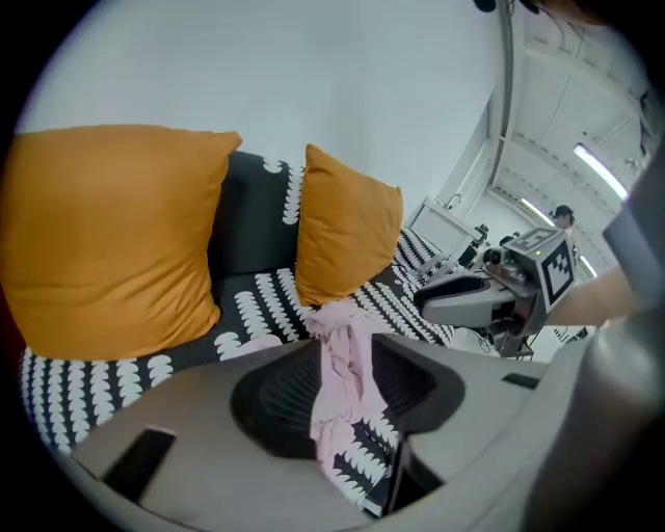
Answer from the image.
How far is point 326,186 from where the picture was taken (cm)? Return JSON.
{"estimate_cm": 32.1}

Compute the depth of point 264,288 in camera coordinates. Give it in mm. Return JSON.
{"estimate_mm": 403}

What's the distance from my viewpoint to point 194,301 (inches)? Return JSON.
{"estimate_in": 8.8}

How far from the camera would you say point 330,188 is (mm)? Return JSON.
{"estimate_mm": 324}

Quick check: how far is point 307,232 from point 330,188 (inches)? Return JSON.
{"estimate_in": 4.5}

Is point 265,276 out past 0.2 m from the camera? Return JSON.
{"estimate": true}

